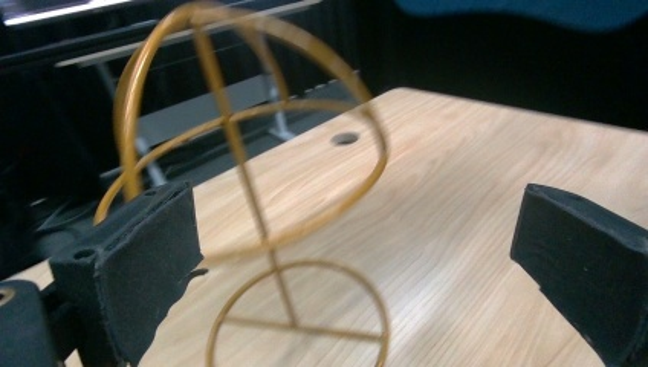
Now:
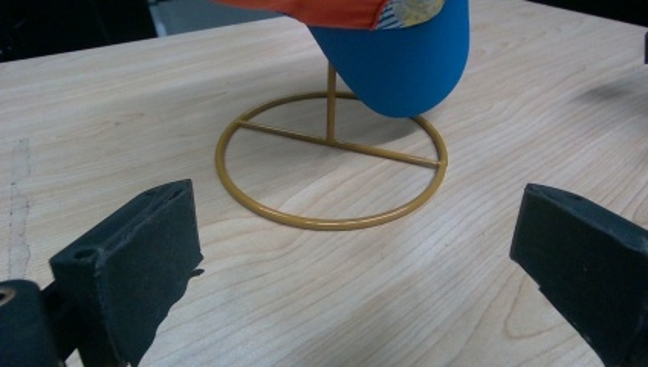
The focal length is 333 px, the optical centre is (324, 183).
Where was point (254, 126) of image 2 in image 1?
[233, 320]
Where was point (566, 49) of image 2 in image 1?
[483, 158]
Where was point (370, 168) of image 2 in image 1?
[329, 352]
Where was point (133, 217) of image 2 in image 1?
on the gripper
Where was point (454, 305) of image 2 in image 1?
out of view
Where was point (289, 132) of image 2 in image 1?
[262, 322]
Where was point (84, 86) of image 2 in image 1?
hidden
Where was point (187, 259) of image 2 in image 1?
on the gripper
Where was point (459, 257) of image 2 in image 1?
out of view
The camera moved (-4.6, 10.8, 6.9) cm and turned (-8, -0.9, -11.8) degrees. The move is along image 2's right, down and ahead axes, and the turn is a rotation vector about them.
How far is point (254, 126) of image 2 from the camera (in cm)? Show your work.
In image 1: (233, 320)
Lens distortion: small
Without the rotation = (233, 320) rotated by (8, 0.9, 11.8) degrees = (222, 249)
Shift in y = 249 - 126 = 123 px
Pixels from centre = 249 - 183 = 66 px
Depth = (focal length × move down - pixels from centre × move ahead) / shift = (333 × 10.8 - 66 × 6.9) / 123 = (3596.4 - 455.4) / 123 = 3141 / 123 = 25.5 cm
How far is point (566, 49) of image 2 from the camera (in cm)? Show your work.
In image 1: (483, 158)
Lens distortion: small
Without the rotation = (483, 158) rotated by (8, 0.9, 11.8) degrees = (498, 145)
Shift in y = 145 - 49 = 96 px
Pixels from centre = 145 - 183 = -38 px
Depth = (focal length × move down - pixels from centre × move ahead) / shift = (333 × 10.8 - (-38) × 6.9) / 96 = (3596.4 - (-262.2)) / 96 = 3858.6 / 96 = 40.2 cm
